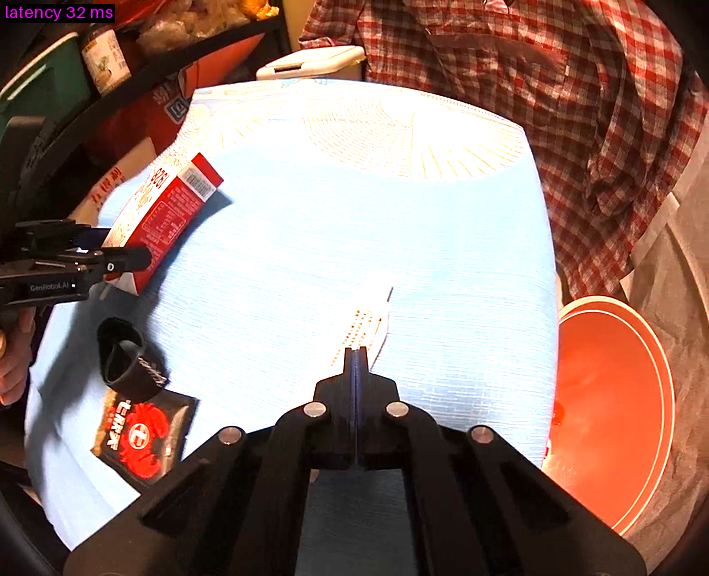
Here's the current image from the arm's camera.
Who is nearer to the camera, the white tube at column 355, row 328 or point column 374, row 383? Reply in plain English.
The nearer one is point column 374, row 383.

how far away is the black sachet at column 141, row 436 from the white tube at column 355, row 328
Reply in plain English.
About 5.8 inches, straight-line.

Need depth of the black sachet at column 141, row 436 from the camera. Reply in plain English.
4.2 inches or so.

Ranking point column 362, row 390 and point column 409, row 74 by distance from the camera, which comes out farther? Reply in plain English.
Point column 409, row 74 is further.

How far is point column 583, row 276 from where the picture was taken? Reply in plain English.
Its depth is about 15.7 inches.

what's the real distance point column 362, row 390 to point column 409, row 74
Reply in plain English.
Best guess: 28.3 inches.

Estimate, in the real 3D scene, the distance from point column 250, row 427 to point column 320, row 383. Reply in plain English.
My estimate is 2.3 inches.

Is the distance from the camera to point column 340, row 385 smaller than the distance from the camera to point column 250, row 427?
yes

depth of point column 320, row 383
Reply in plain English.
3.8 inches or so.

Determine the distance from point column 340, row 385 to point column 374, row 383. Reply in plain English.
I get 0.5 inches.

